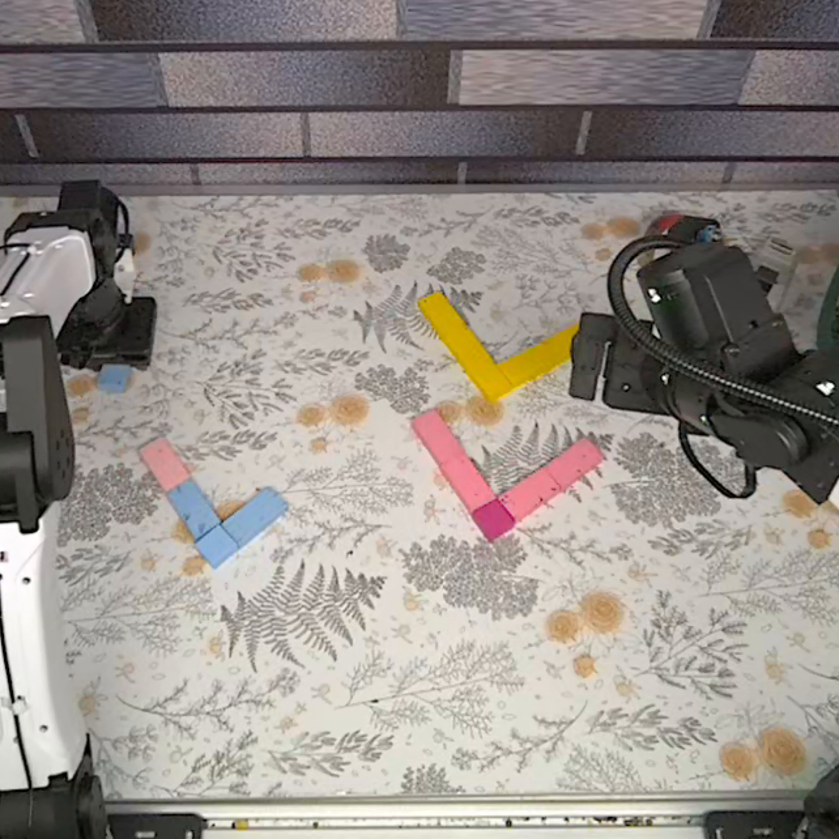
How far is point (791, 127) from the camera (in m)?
1.21
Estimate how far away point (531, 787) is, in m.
0.80
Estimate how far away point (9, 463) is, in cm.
61.6
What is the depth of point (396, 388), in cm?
104.9
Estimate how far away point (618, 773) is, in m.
0.80
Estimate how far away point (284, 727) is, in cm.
82.4
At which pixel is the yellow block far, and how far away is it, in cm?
(447, 322), 110.2 cm
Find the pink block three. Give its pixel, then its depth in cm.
(465, 475), 97.2 cm
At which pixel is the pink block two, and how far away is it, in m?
(532, 493), 0.958 m
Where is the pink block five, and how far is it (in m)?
(441, 442), 1.002 m
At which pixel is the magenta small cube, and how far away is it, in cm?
(494, 518), 94.3 cm
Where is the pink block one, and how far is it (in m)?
(570, 467), 0.979 m
